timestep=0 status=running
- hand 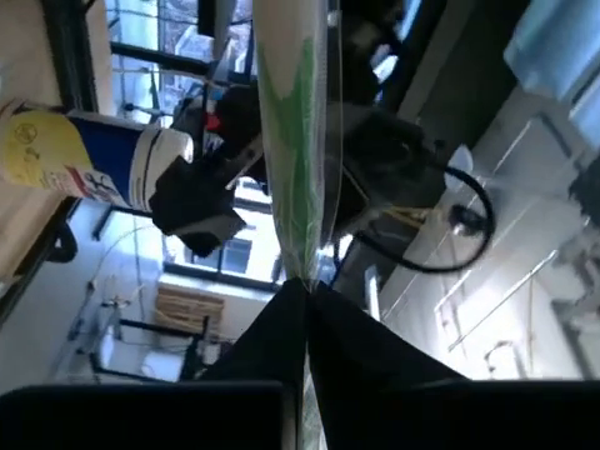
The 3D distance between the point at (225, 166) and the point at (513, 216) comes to 3.47 m.
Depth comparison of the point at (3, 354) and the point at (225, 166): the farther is the point at (3, 354).
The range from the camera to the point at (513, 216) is 3.27 m.
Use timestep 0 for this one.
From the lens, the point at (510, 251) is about 3.22 m away.
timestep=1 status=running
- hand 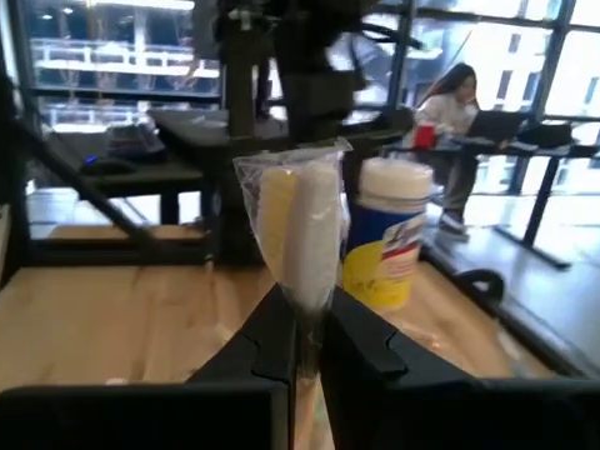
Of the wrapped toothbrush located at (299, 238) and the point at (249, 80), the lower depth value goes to the wrapped toothbrush located at (299, 238).
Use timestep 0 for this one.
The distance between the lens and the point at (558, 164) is 2.88 m.
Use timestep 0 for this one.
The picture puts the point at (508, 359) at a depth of 3.02 m.
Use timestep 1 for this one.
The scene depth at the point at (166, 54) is 3.23 m.
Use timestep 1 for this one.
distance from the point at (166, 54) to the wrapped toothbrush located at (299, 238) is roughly 3.61 m
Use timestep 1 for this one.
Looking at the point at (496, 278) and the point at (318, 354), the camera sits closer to the point at (318, 354).
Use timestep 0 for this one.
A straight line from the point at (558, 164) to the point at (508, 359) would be 1.42 m long.
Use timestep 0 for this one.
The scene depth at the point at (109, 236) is 3.37 m.
